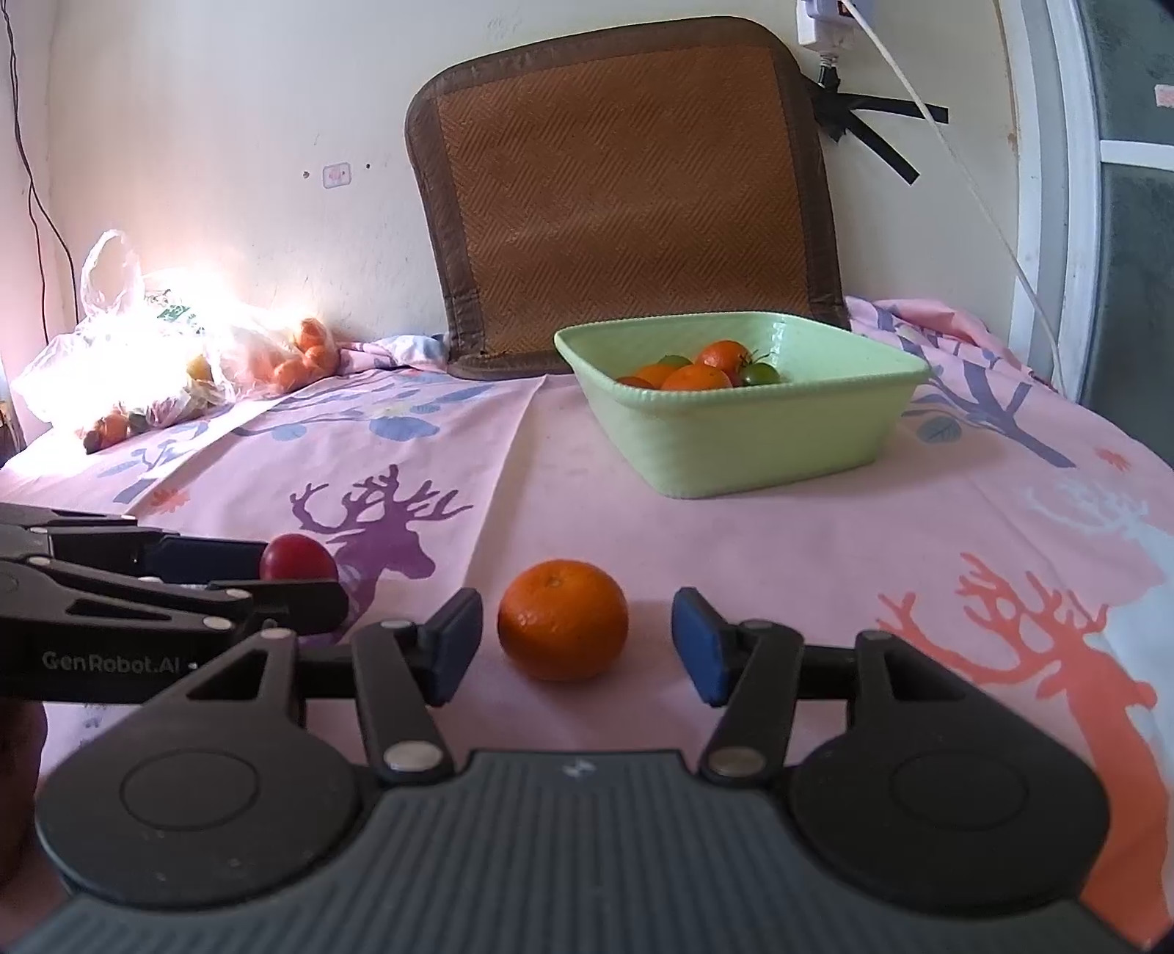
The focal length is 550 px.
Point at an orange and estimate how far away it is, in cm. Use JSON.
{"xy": [564, 614], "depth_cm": 14.2}
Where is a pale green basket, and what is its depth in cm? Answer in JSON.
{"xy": [845, 392], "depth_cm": 20.7}
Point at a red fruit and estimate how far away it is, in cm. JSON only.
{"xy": [291, 555], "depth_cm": 17.3}
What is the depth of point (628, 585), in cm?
18.9
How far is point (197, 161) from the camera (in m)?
0.465
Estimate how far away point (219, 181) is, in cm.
47.8
